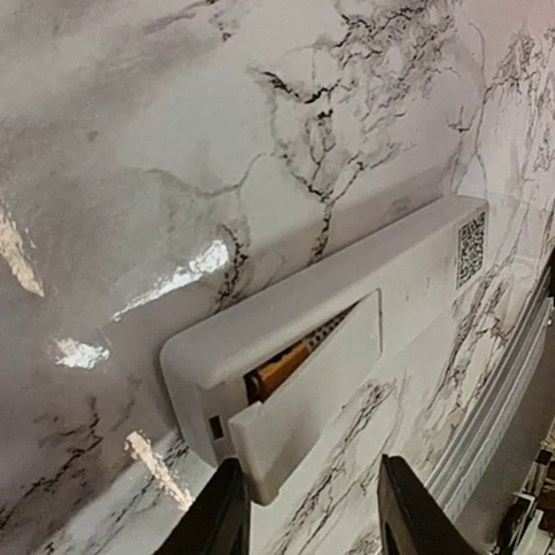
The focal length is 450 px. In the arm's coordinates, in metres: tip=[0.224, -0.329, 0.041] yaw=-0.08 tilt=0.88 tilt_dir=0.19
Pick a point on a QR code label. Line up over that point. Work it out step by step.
QR code label: at (471, 234)
Where the gripper would land: (293, 466)
Error right in the picture ~ 0.110 m
Error up in the picture ~ 0.037 m
Picture right, in the arm's axes = (cos(yaw), sin(yaw)) = (cos(-0.08), sin(-0.08)) = (0.997, -0.080)
Picture up, in the arm's axes = (-sin(yaw), cos(yaw)) = (0.080, 0.997)
Move = error right * picture right + error up * picture up = 0.110 * (0.997, -0.080) + 0.037 * (0.080, 0.997) = (0.113, 0.028) m
Target = tip + move = (0.224, -0.329) + (0.113, 0.028) = (0.337, -0.301) m
Length of the move = sqrt(0.113**2 + 0.028**2) = 0.116 m
Lined up to begin with (within 0.02 m)? 0.116 >= 0.02, so no
